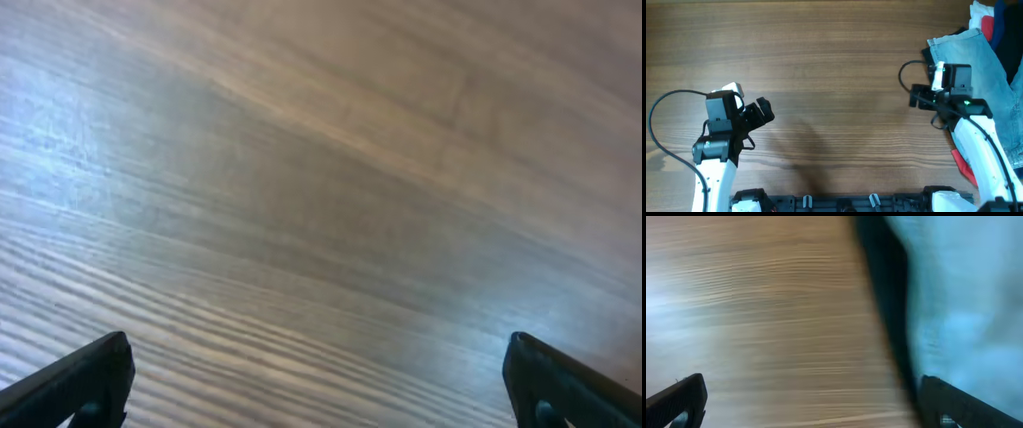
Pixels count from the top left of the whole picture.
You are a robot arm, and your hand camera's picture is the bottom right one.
the denim at pixel (963, 290) side-to-side offset (millimetres; positive means left): -138
gripper advance to level with the denim at pixel (963, 290) (millimetres): 126
